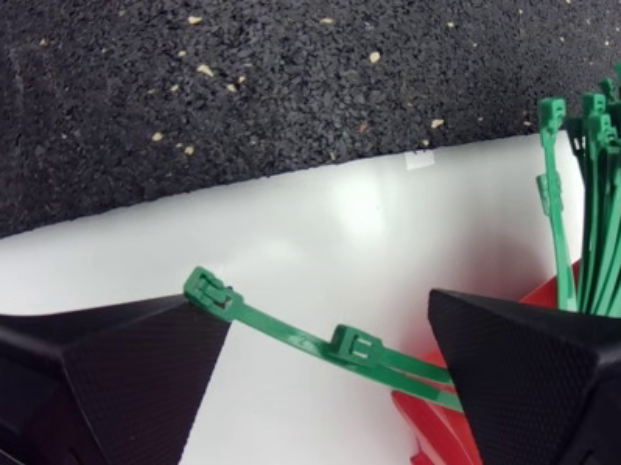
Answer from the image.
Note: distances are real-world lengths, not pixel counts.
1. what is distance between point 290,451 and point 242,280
About 10.9 cm.
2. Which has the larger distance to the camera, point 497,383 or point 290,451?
Point 290,451.
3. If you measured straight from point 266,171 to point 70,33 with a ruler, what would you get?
About 9.8 cm.
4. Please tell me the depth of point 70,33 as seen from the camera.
About 9.6 cm.
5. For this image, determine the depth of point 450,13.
About 12.6 cm.
